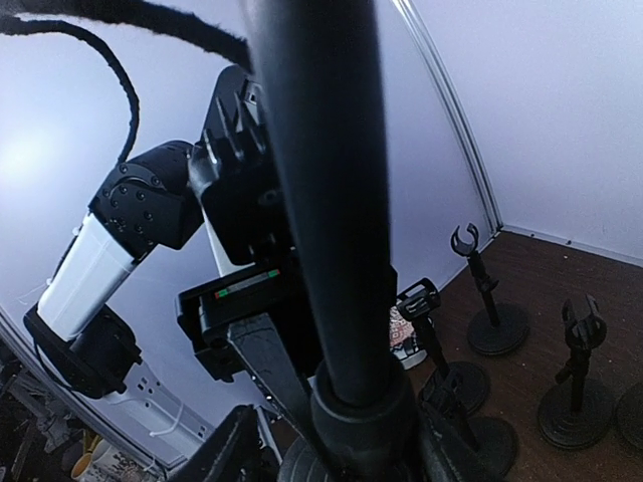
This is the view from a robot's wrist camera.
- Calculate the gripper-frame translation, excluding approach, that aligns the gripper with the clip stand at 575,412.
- The planar move that aligns the end effector with the clip stand at 575,412 is 12.9 inches to the right and 10.0 inches down.
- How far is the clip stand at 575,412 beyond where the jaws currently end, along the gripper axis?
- In the gripper's forward direction, the gap from the tips to the clip stand at 575,412 measures 5.7 inches.
